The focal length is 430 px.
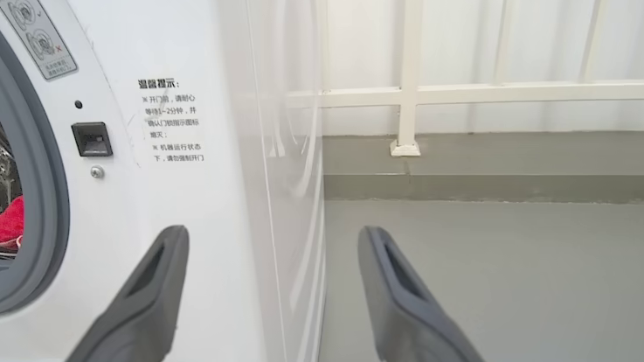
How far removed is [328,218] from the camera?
1.06 metres

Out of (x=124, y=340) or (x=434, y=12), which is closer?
(x=124, y=340)

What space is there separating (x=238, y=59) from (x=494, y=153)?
1.08 m

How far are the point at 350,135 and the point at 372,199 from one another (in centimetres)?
26.6

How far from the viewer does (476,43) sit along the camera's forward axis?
115.9 centimetres

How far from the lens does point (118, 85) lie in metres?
0.21

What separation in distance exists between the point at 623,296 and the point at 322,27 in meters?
0.87

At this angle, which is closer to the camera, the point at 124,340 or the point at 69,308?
the point at 124,340

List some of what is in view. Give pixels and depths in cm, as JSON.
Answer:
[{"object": "white railing", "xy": [413, 3], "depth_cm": 105.4}, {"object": "low kerb", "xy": [575, 163], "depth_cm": 111.4}]

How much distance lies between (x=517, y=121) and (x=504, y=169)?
0.24 meters

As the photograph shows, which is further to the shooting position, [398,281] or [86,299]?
[86,299]

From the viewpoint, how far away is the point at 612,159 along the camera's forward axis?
3.682 ft

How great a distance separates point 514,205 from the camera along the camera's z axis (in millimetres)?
1083

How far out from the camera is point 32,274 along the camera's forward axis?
0.30 meters

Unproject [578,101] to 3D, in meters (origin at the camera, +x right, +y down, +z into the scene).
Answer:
(0.675, -0.207, 1.239)

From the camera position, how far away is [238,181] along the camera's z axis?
0.23 m

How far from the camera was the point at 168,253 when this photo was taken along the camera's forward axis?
9.0 centimetres

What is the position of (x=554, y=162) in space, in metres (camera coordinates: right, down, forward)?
(0.557, -0.044, 1.121)
